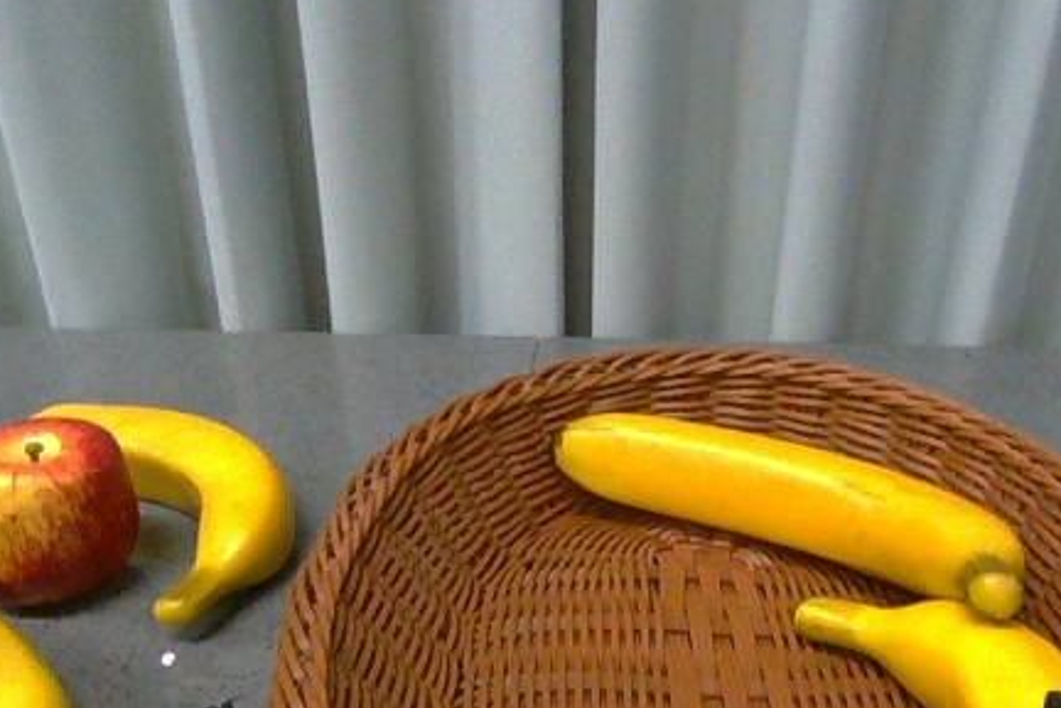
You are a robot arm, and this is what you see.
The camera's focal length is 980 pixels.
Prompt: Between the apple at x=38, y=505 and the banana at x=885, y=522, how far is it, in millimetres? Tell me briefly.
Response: About 311 millimetres apart.

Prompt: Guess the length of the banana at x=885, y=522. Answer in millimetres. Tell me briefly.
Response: Maybe 177 millimetres.

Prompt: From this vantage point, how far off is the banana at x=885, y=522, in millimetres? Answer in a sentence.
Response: The camera is 351 millimetres from the banana at x=885, y=522.

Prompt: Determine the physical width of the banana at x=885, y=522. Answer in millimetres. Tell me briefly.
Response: The banana at x=885, y=522: about 38 millimetres.

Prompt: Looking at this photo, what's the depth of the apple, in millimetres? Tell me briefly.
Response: About 362 millimetres from the camera.

